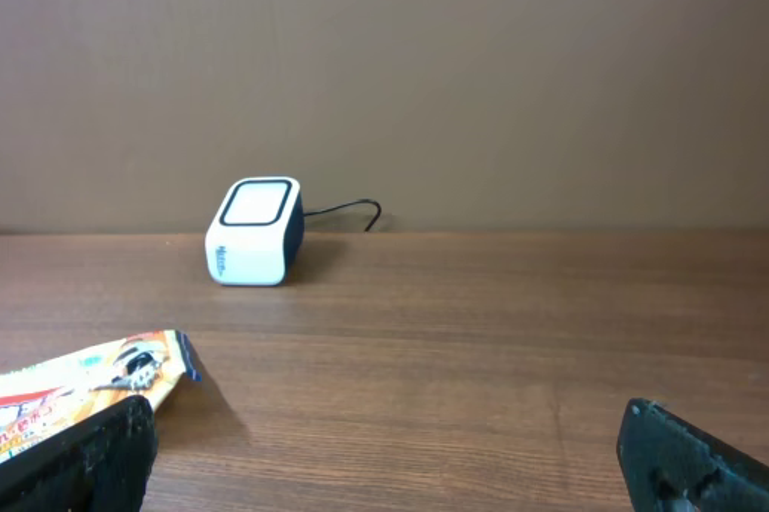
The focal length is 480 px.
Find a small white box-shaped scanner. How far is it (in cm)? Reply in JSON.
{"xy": [254, 232], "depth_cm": 51.4}
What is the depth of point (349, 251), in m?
0.59
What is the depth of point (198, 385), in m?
0.39
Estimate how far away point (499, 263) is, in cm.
53.9
